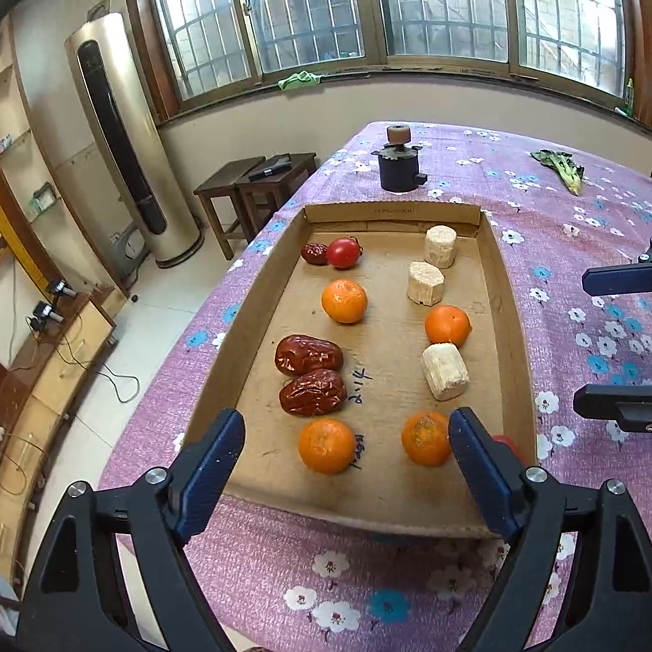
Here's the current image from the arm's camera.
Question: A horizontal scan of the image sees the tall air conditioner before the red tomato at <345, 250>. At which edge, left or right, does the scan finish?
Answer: right

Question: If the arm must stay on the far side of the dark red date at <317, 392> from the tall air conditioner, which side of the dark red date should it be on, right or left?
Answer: right

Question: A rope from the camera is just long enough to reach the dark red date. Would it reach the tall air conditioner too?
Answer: no

